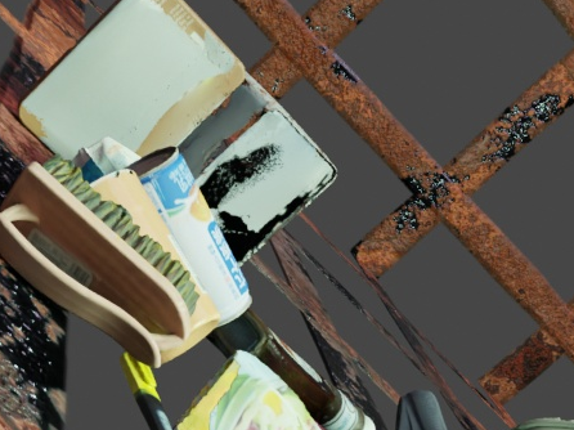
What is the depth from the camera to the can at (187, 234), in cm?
89.5
